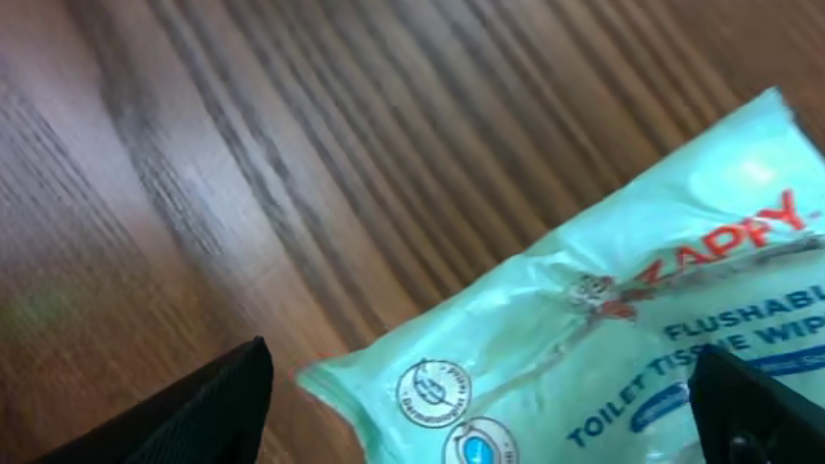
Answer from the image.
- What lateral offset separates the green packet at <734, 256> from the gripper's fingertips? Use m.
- 0.059m right.
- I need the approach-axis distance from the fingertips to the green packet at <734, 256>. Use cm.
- 2.6cm.
